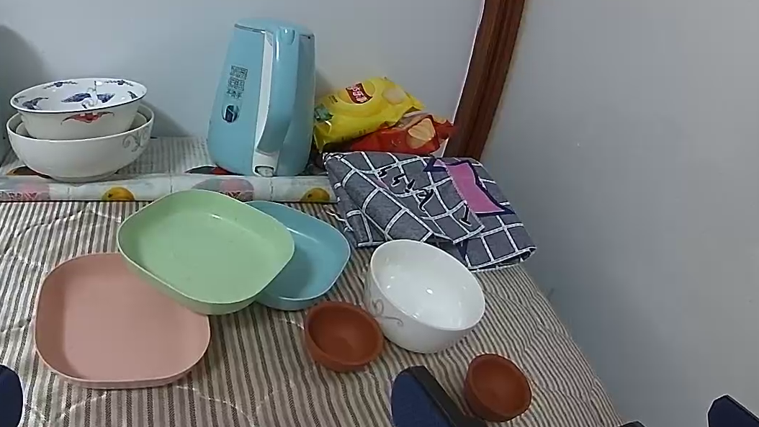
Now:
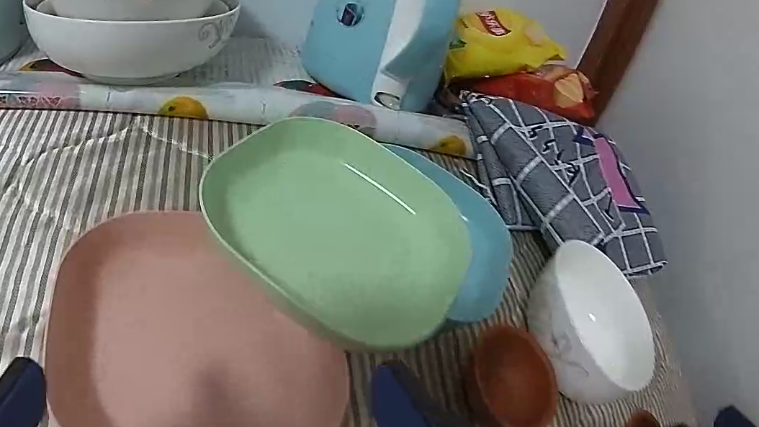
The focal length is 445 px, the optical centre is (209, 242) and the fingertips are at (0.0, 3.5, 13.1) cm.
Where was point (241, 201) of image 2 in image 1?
[146, 242]
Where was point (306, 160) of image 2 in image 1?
[187, 215]
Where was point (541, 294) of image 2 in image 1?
[365, 278]
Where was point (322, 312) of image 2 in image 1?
[191, 293]
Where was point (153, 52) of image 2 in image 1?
[95, 159]
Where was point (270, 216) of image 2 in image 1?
[164, 248]
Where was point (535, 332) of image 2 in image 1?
[365, 305]
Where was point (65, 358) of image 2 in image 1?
[47, 338]
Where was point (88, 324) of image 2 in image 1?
[60, 318]
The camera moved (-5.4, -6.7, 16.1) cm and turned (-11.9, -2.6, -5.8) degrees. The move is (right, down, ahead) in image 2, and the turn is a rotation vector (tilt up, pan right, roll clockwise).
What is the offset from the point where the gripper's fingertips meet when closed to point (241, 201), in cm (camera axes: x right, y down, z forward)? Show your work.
Same point in image 1: (146, 242)
Lens distortion: small
Corrected for the turn = (146, 242) rotated by (11.9, 2.6, 5.8) degrees = (170, 143)
Shift in x = 170 - 241 = -71 px
Pixels from centre = 170 - 209 = -39 px
Depth = (focal length · move right - pixels from centre · move ahead) / shift = (445 · (-5.4) - (-39) · 16.1) / (-71) = (-2403 - (-627.9)) / (-71) = -1775.1 / (-71) = 25.0 cm
Right of the camera = (x - centre x) · depth / focal length = (241 - 209) · 25.0 / 445 = 1.8 cm
Down from the camera = (y - centre y) · depth / focal length = (201 - 242) · 25.0 / 445 = -2.3 cm
From the fingertips = (right, down, depth) - fingertips = (1.8, -2.3, 25.0) - (0.0, 3.5, 13.1) = (1.8, -5.8, 11.9) cm
Is that point where the fingertips would close? no
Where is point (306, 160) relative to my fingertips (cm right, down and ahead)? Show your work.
Same point in image 1: (187, 215)
Lens distortion: small
Corrected for the turn = (187, 215) rotated by (11.9, 2.6, 5.8) degrees = (215, 119)
Shift in x = 215 - 306 = -91 px
Pixels from centre = 215 - 209 = 6 px
Depth = (focal length · move right - pixels from centre · move ahead) / shift = (445 · (-5.4) - 6 · 16.1) / (-91) = (-2403 - 96.6) / (-91) = -2499.6 / (-91) = 27.5 cm
Right of the camera ≈ 6.2 cm
Down from the camera ≈ -5.2 cm
From the fingertips = (right, down, depth) - fingertips = (6.2, -5.2, 27.5) - (0.0, 3.5, 13.1) = (6.2, -8.7, 14.4) cm
Is that point where the fingertips would close? no
